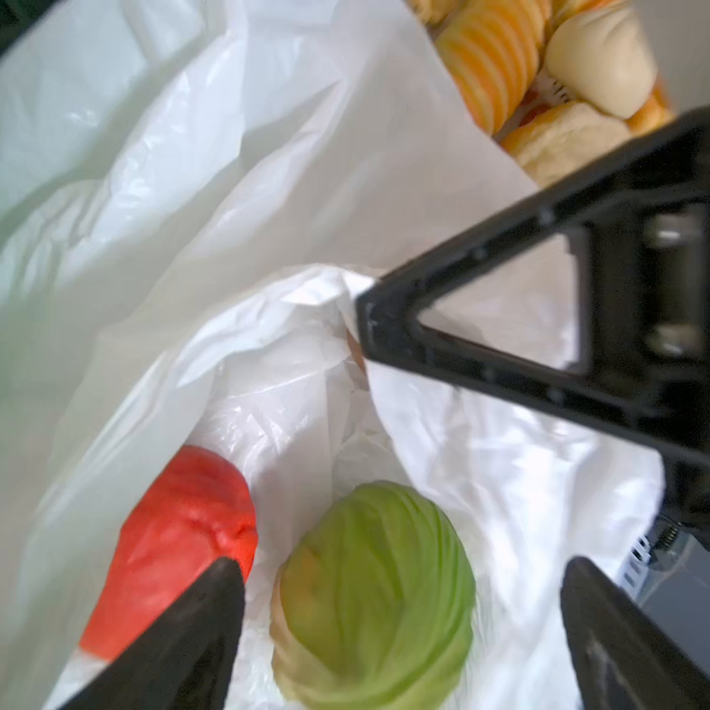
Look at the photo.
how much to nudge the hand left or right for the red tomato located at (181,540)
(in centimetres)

8.0 cm to the left

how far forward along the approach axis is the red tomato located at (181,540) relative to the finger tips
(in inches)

about 1.6 in

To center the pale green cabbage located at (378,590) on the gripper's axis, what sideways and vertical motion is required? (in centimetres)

1.0 cm to the left, 6.2 cm down

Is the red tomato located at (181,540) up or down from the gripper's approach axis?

down

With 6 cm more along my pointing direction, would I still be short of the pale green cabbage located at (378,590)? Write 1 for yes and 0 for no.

0

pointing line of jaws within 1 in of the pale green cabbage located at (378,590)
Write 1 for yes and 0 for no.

0

